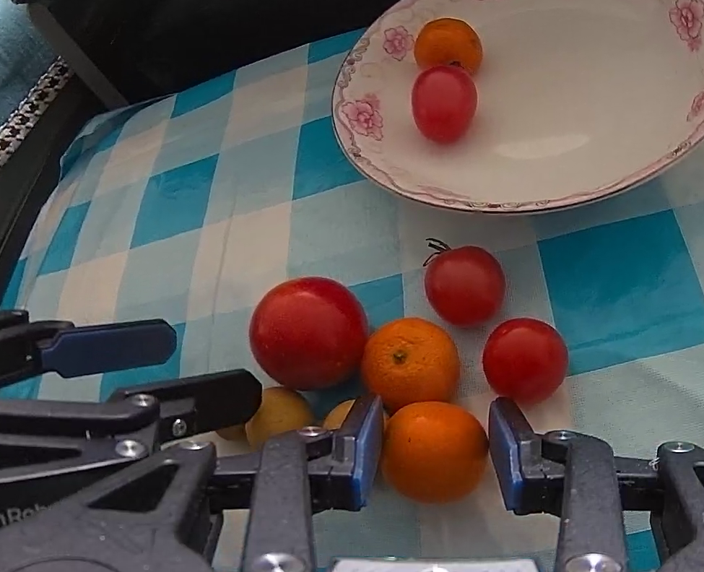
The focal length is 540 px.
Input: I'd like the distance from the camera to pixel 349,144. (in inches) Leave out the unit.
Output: 8.4
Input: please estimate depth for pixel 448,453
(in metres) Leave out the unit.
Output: 0.124
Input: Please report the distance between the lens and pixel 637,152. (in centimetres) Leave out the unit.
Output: 17.9
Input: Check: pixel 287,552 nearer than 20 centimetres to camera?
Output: Yes.
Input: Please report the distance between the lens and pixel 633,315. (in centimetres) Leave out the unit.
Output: 16.3
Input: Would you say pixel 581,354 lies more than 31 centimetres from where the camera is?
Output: No.
